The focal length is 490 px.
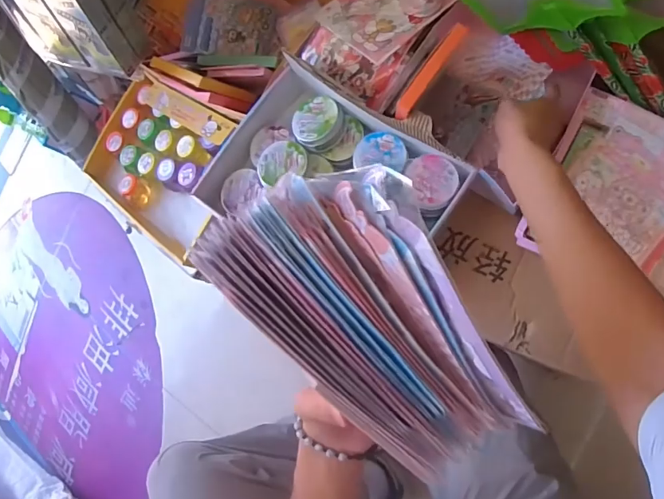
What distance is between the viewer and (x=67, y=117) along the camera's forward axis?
0.935 m

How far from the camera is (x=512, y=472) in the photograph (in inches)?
20.77

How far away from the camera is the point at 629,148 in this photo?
52.9 centimetres

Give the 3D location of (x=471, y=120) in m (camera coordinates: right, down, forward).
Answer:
(0.177, -0.167, 0.601)

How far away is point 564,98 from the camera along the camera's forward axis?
0.544m

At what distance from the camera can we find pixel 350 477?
16.27 inches

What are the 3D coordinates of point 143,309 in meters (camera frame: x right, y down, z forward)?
(-0.440, 0.138, 1.064)

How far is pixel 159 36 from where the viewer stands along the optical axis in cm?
77.2

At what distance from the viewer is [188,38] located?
688 mm

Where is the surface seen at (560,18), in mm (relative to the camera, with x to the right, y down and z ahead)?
(234, -252, 445)

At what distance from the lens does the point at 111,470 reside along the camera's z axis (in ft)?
3.409

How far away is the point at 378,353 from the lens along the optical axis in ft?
0.954
